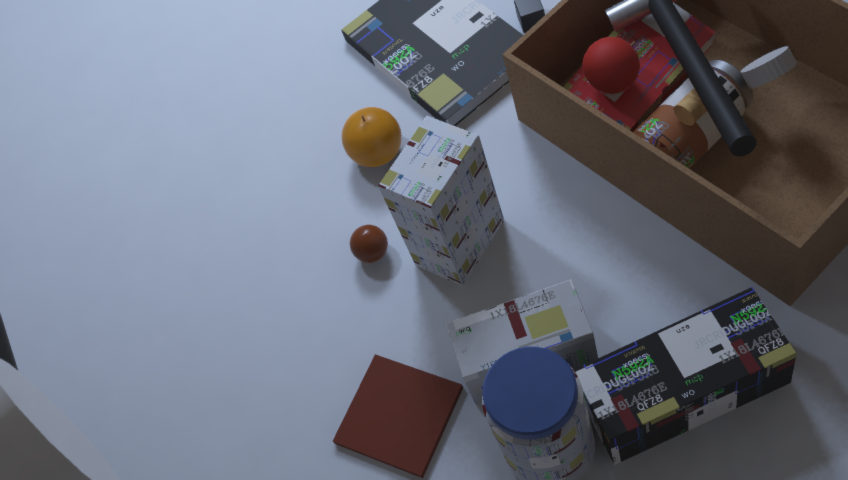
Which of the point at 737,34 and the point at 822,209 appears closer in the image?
the point at 822,209

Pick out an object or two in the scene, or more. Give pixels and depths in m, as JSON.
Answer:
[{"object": "box", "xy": [520, 327], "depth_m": 1.032}, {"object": "ball", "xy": [368, 243], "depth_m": 1.162}]

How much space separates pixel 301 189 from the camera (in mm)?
1268

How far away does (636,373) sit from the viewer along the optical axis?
0.99 m

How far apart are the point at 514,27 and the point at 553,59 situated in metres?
0.13

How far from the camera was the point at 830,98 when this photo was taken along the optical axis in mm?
1168

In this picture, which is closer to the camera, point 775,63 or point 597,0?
point 775,63

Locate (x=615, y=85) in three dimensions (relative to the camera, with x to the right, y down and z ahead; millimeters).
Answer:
(204, -165, 1130)

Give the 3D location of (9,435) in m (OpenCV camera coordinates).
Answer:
(-0.186, 0.088, 0.475)

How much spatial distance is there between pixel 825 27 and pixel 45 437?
0.94 m

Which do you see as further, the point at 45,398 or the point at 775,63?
the point at 775,63

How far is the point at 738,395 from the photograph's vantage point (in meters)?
0.99

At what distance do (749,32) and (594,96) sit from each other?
0.22 meters

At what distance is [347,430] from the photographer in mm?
1089

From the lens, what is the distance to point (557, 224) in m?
1.17

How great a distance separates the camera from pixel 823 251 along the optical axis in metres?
1.03

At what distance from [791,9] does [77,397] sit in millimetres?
897

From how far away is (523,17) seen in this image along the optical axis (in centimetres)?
128.9
